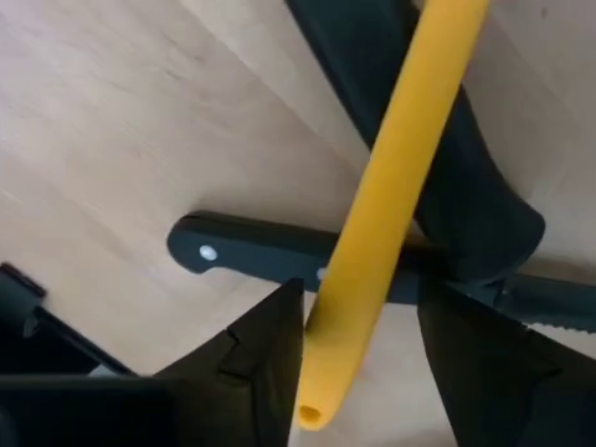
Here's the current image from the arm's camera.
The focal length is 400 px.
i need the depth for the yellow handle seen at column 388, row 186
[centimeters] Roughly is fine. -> about 8 cm
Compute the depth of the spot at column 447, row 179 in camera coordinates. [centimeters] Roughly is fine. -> about 9 cm
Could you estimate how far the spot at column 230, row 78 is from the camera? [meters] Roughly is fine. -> about 0.11 m
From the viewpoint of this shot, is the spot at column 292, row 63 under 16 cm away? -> yes
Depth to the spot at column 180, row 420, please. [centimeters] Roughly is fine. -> about 4 cm
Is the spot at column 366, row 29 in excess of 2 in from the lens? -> yes
